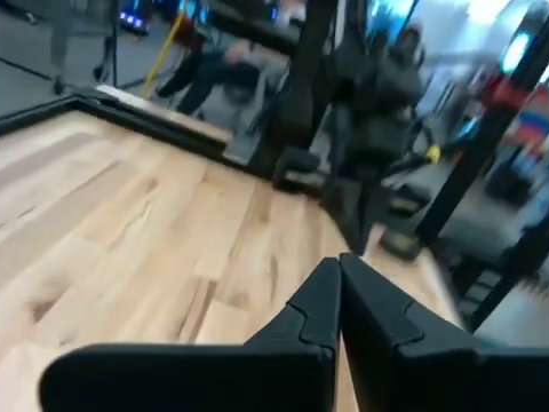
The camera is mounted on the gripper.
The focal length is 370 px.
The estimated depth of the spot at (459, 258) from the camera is 777 mm.
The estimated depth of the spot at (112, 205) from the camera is 517 mm.
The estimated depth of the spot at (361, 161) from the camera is 413 mm.
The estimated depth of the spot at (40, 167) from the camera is 526 mm.
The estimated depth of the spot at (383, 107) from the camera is 408 mm.
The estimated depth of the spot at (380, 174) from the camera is 410 mm.
